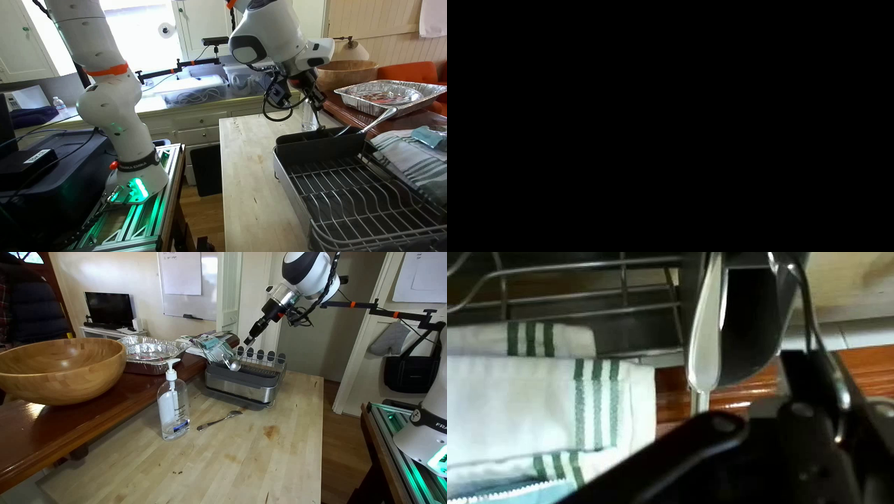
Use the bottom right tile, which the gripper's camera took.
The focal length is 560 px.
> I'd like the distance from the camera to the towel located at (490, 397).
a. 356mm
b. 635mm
a
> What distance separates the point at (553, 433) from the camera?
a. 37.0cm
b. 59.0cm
a
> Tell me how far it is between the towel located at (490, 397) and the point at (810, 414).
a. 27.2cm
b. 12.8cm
a
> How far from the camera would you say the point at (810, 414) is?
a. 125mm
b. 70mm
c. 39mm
a
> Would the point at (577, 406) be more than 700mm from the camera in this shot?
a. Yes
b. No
b
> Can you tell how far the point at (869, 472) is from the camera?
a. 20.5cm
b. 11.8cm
b
